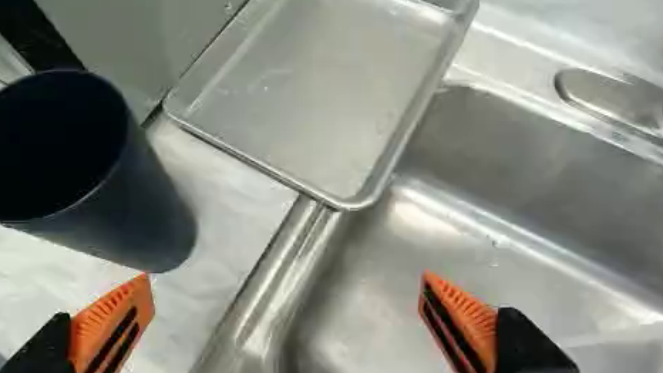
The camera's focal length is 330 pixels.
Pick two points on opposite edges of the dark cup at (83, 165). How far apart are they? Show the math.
Physical span ~ 8.7 cm
Edges: (57, 243), (111, 85)
Span in pixels = sqrt((111 - 57)**2 + (243 - 85)**2) = 167 px
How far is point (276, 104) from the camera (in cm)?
35.4
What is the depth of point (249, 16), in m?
0.383
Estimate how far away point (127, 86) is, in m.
0.282
